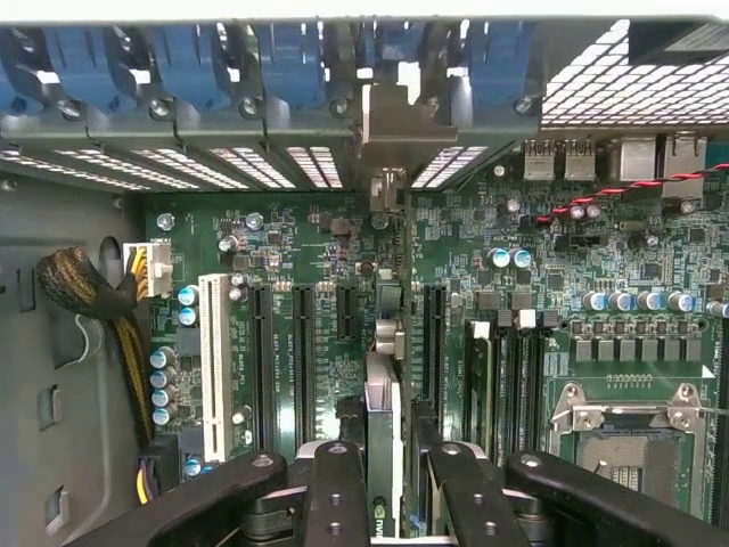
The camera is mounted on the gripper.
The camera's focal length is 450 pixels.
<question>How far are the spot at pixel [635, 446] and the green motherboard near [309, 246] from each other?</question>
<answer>18.5 cm</answer>
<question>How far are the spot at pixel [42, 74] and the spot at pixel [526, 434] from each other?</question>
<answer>22.6 cm</answer>
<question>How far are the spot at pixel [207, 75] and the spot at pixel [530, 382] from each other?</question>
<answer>18.9 cm</answer>
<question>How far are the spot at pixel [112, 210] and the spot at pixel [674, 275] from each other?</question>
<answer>26.2 cm</answer>
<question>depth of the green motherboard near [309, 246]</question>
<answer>21.2 cm</answer>
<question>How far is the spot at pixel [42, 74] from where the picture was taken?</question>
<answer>9.6 cm</answer>
